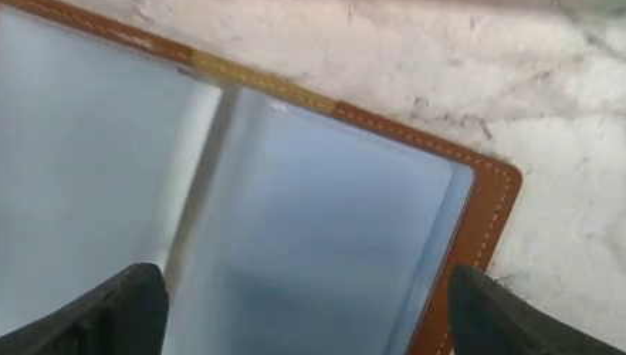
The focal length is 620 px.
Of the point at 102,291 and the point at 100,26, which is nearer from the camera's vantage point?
the point at 102,291

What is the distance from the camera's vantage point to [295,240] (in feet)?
0.600

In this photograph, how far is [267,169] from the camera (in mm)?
183

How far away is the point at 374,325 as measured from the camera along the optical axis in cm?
18.1

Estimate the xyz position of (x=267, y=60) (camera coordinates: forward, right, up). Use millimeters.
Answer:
(179, -13, 34)

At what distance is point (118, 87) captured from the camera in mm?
173

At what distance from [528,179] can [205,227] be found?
0.096 m

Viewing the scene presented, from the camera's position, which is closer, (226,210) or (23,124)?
(23,124)

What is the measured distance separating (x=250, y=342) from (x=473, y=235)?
0.241 feet

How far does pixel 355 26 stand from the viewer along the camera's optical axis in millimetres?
176

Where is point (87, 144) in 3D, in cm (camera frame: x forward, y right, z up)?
(17.0, -6.2, 0.9)

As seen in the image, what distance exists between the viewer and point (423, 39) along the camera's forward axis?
17.5 cm

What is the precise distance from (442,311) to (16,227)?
0.400ft

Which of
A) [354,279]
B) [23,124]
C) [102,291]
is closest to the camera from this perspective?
[102,291]

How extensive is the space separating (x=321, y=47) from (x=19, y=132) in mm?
85

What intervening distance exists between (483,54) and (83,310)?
0.409 feet

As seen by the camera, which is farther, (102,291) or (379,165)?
(379,165)

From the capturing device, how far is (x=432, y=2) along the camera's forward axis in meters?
0.174

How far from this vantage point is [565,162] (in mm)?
177

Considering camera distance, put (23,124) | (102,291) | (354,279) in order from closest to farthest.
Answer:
1. (102,291)
2. (23,124)
3. (354,279)

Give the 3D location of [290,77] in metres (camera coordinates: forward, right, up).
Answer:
(0.179, -0.006, 0.029)

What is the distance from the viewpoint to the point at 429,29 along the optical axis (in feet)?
0.573

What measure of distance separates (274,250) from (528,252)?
76 millimetres
